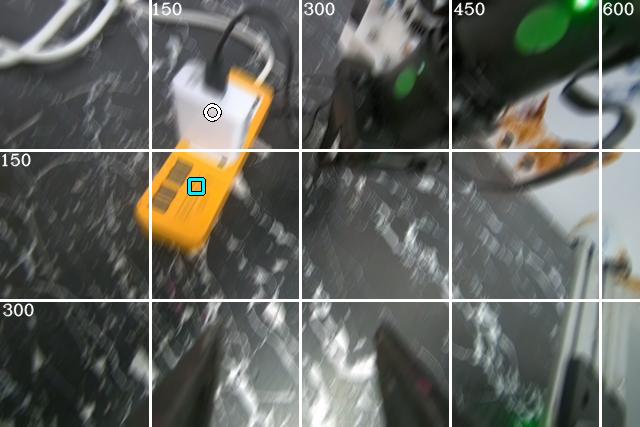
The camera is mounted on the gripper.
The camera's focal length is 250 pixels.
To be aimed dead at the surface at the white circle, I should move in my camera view up.
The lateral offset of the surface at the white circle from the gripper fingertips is 56mm left.
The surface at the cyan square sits 191mm from the camera.
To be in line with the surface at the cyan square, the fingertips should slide 78mm left.
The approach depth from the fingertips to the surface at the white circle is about 106mm.
